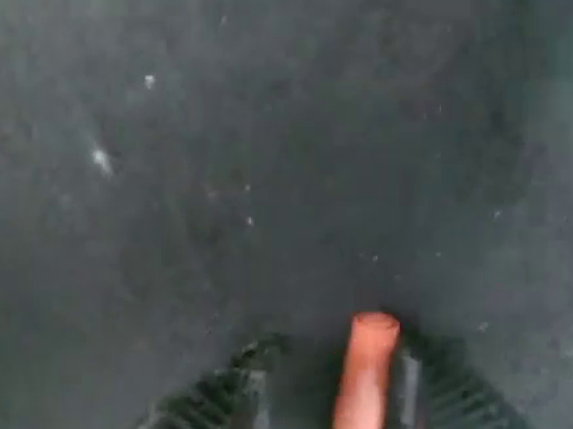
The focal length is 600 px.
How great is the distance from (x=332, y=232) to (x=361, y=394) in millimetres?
33

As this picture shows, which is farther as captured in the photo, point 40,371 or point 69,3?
point 40,371

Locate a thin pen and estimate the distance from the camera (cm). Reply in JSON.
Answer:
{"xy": [365, 374], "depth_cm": 11.9}

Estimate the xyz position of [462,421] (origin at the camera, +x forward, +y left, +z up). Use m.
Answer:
(0.093, -0.028, -0.033)

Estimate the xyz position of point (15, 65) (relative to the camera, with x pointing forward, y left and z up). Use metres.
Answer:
(0.113, 0.048, 0.027)

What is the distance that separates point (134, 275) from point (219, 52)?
49 mm

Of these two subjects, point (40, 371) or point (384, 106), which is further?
point (40, 371)

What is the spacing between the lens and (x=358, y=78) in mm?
110

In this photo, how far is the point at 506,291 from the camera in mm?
124

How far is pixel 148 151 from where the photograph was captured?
0.385ft

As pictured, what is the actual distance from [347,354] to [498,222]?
4.1 centimetres

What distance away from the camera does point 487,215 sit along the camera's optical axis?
118 mm

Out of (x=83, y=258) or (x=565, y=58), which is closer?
(x=565, y=58)

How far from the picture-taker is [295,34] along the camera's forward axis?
0.108m

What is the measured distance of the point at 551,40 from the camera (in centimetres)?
10.5

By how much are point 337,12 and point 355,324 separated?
6.1 centimetres

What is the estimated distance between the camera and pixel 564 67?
10.7 cm

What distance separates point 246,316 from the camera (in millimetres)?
130
